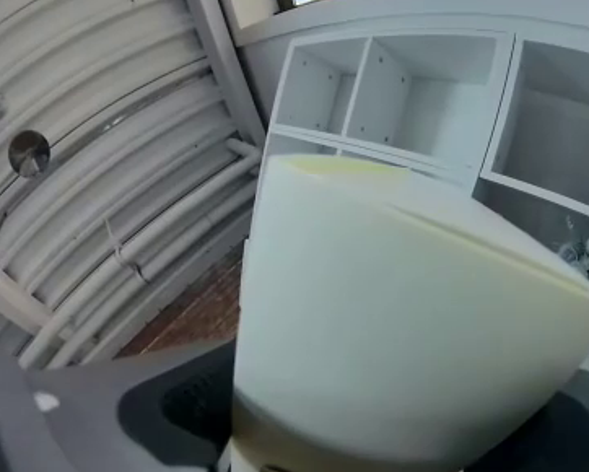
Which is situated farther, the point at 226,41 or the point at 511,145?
the point at 226,41

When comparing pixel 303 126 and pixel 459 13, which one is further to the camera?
pixel 303 126

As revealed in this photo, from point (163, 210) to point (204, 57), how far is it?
988 millimetres

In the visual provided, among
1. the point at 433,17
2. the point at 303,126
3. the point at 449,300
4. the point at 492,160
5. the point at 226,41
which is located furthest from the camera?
the point at 226,41

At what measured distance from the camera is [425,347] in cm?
5.4

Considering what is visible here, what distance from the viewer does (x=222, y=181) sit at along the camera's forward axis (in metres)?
1.345

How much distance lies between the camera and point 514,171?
1.520 ft

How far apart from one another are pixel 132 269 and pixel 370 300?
1.515 meters

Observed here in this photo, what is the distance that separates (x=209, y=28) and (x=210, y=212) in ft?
3.354

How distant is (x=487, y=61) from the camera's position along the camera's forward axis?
339 mm

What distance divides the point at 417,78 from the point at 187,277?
1531 mm

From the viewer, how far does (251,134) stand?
154.6 cm

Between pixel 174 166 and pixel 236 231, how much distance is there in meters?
0.579

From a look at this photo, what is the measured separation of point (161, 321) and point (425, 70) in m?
1.724

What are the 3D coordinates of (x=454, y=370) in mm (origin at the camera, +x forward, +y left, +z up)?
(52, -41, -37)

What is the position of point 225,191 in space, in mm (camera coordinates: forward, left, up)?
(1439, 408, 257)

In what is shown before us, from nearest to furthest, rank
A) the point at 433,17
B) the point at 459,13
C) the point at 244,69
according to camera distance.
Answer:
the point at 459,13 < the point at 433,17 < the point at 244,69

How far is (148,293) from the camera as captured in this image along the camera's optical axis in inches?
53.76

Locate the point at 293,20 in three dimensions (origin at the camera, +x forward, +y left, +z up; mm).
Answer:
(821, 47, 885)

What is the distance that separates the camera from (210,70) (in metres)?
1.391

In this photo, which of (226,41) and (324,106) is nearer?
(324,106)

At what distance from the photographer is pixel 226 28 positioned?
113.9 cm

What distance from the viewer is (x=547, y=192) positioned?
24.6 centimetres
